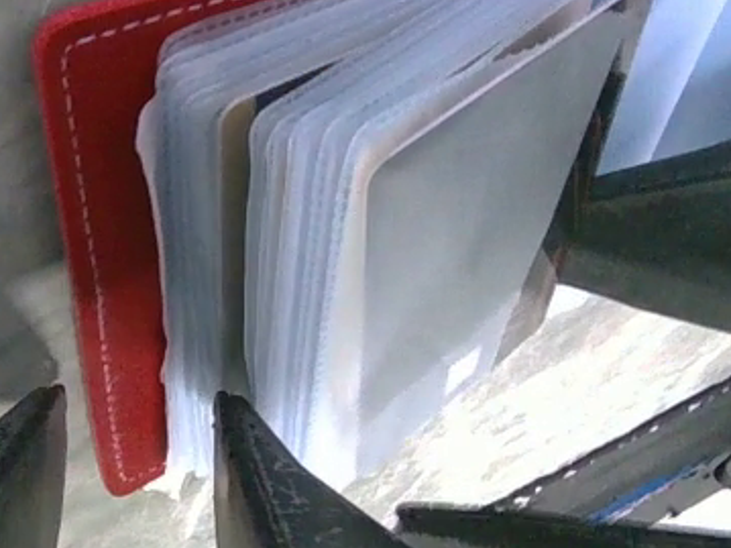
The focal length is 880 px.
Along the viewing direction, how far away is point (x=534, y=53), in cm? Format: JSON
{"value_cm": 12.4}

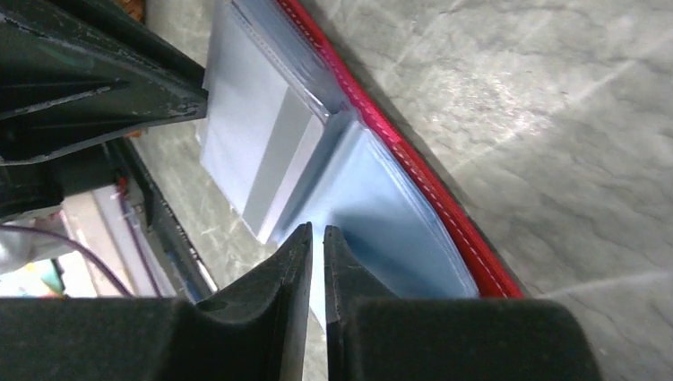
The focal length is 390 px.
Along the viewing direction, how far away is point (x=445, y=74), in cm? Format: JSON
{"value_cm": 10.1}

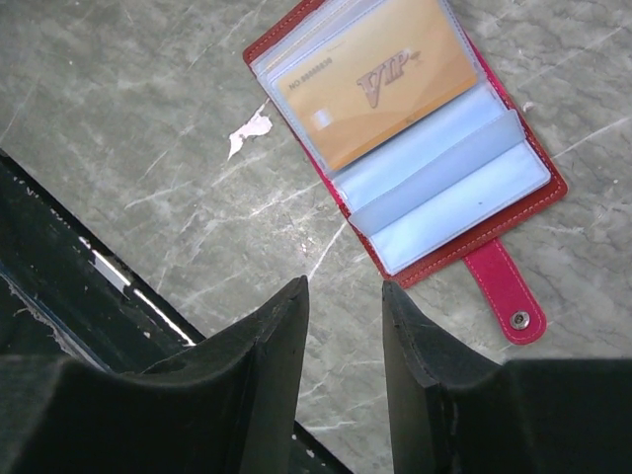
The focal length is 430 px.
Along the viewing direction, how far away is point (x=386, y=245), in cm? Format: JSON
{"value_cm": 22.8}

